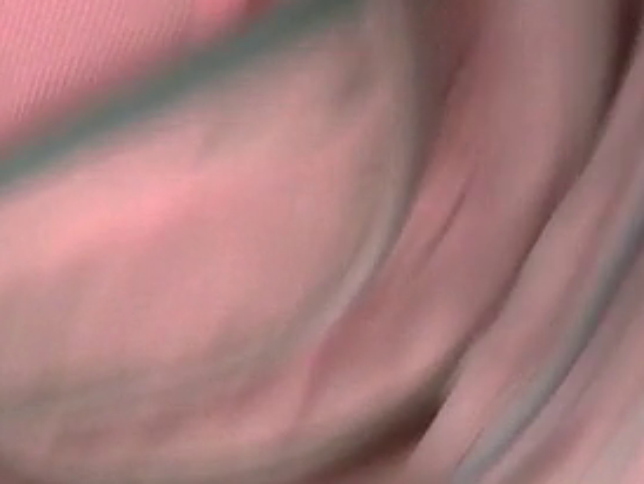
Query: Is the distance from the camera to pixel 527,247 greater than the distance to pixel 304,414? (Y/N)
Result: N
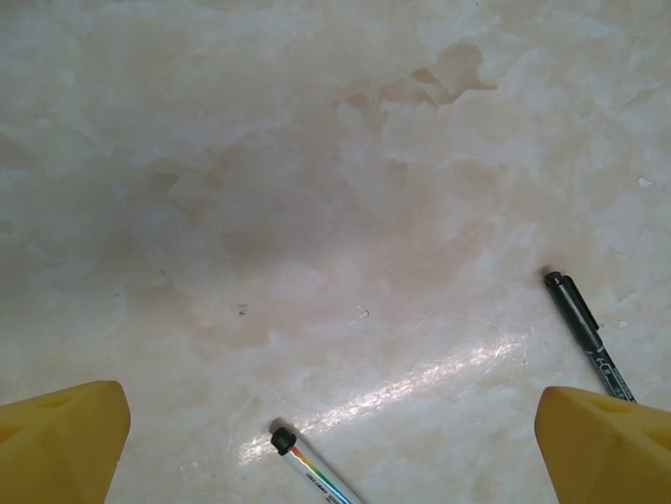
Query: Is the distance from the camera to pixel 69,377 greater than the distance to pixel 430,117? (Y/N)
Result: N
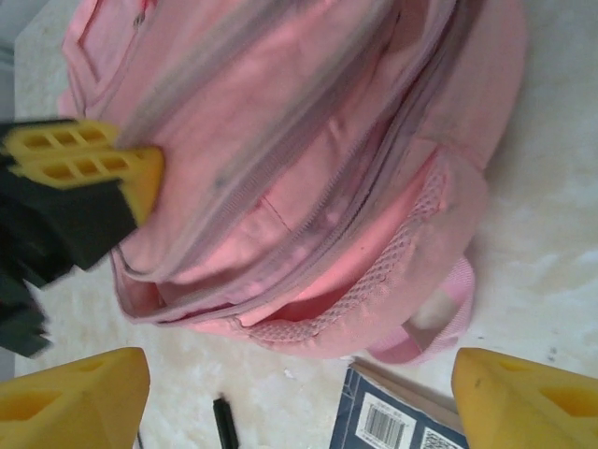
Query: Is the distance from the camera to pixel 323,263 greater than the distance to pixel 416,418? (Y/N)
Result: N
